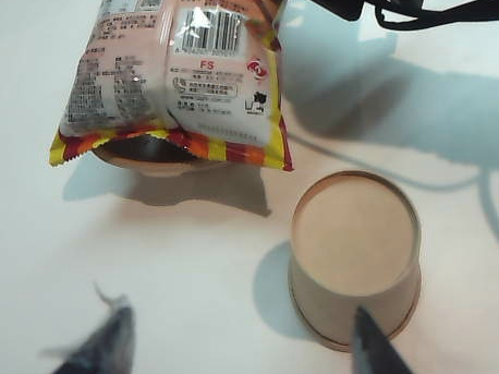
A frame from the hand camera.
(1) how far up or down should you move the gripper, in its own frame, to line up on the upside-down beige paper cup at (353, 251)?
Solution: Move 6.1 centimeters down.
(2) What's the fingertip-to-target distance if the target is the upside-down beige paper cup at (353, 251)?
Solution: Close to 11.0 centimeters.
